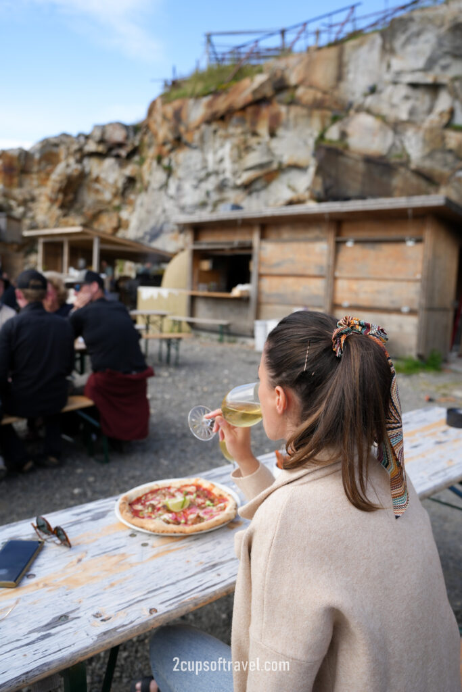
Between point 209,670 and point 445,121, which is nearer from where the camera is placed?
point 209,670

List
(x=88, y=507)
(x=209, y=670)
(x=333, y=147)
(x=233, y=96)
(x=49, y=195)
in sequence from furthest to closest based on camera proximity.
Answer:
(x=49, y=195) > (x=233, y=96) > (x=333, y=147) > (x=88, y=507) > (x=209, y=670)

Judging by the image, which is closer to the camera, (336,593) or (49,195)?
(336,593)

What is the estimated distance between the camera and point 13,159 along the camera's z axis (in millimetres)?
31062

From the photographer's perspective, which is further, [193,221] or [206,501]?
[193,221]

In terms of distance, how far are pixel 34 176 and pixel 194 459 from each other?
3211 cm

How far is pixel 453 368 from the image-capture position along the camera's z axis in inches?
406

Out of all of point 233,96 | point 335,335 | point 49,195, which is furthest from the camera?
point 49,195

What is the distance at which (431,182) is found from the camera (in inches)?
671

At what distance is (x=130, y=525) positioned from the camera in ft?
6.11

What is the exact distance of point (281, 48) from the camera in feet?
72.3

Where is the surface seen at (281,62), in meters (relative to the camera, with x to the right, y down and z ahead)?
(2.20, -12.46, 20.50)

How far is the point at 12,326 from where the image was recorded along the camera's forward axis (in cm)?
434

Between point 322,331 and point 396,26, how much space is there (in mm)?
22849

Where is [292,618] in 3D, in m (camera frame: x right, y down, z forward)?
(0.13, 0.58, 0.99)

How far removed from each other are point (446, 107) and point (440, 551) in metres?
18.8

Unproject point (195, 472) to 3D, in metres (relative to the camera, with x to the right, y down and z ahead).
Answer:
(-0.37, 1.31, 4.86)

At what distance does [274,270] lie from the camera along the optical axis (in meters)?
12.4

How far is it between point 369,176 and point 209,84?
11064mm

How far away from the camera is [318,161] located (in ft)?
54.5

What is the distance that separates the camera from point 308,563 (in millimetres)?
1009

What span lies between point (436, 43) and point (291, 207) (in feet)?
40.9

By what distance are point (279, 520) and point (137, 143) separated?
3132 cm
